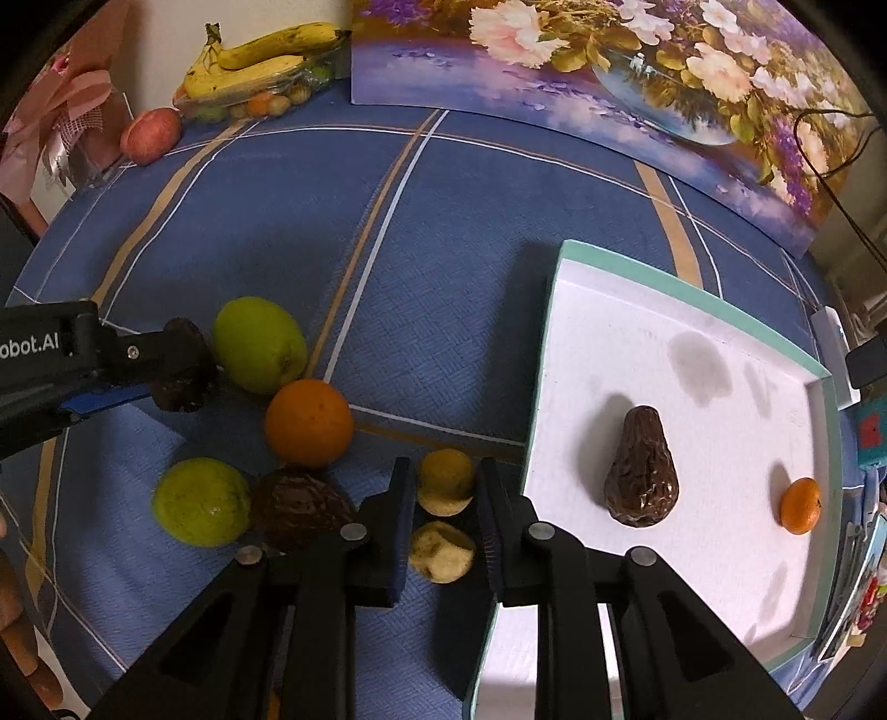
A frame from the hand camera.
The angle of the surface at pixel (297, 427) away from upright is 76 deg.
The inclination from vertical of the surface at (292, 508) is 81 deg.
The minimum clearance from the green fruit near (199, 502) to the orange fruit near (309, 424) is 18 mm.
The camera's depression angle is 67 deg.
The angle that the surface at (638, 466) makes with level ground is 49 deg.
